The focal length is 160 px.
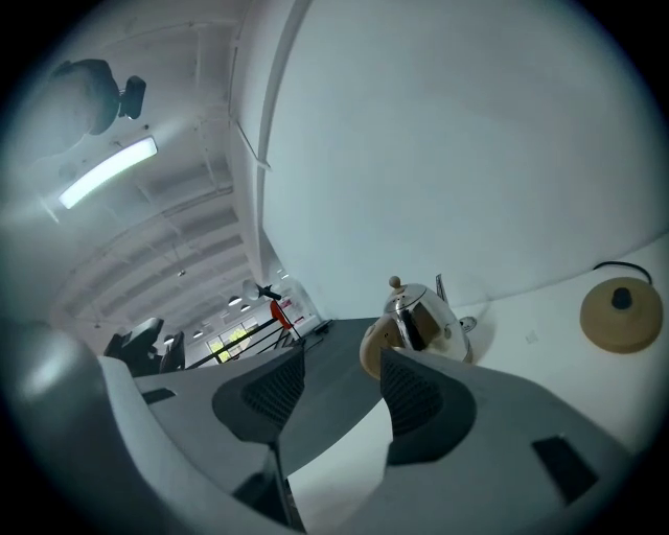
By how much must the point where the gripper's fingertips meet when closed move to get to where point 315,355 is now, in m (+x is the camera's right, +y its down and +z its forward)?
(-0.087, 0.392, 0.637)

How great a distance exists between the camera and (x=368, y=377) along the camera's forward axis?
0.38 m

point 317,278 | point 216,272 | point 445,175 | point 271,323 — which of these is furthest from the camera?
point 216,272

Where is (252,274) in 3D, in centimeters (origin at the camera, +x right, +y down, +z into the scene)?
(-297.4, 19.8, 540.2)

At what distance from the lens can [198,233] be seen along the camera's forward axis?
3.02 metres

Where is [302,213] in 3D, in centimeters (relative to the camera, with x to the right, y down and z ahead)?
(-19.4, -34.7, 94.8)

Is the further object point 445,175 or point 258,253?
point 258,253

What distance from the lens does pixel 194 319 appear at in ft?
13.81

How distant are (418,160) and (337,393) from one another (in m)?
0.67

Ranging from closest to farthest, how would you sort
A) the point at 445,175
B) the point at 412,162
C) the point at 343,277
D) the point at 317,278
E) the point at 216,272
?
the point at 445,175 → the point at 412,162 → the point at 343,277 → the point at 317,278 → the point at 216,272

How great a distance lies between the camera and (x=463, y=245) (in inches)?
13.07

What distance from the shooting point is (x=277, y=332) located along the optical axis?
300.5cm

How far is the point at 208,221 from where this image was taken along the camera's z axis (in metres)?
3.07

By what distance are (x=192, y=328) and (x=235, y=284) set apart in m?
2.18

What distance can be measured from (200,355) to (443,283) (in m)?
6.87

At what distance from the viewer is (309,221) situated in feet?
2.99

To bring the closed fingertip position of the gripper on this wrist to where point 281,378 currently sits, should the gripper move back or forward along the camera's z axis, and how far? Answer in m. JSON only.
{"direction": "back", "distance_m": 0.030}

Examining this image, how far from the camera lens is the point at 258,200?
1.48 metres

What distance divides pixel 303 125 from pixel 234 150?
5.382 feet

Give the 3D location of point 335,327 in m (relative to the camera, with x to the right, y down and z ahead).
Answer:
(0.009, 0.398, 1.030)

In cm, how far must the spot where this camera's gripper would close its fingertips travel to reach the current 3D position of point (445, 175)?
43.4

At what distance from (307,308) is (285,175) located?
112.9 cm

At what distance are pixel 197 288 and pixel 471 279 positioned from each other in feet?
21.16

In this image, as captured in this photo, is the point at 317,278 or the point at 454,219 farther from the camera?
the point at 317,278

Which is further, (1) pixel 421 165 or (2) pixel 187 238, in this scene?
(2) pixel 187 238

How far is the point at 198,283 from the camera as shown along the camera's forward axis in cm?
420.8

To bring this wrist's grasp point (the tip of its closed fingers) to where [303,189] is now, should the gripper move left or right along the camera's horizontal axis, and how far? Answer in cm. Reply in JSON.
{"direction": "left", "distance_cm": 16.1}
